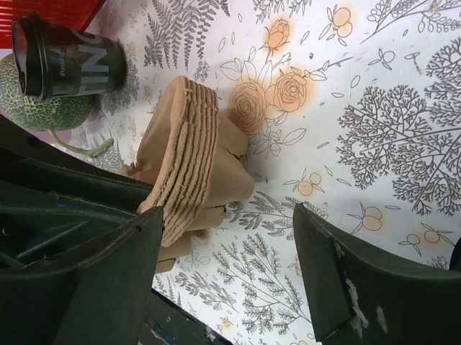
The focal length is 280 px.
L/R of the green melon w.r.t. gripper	Left.
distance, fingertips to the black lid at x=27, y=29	28 centimetres.
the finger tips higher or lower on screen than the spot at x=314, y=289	Higher.
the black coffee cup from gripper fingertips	26 centimetres.
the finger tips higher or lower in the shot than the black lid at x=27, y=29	Lower.
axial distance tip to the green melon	23 centimetres.
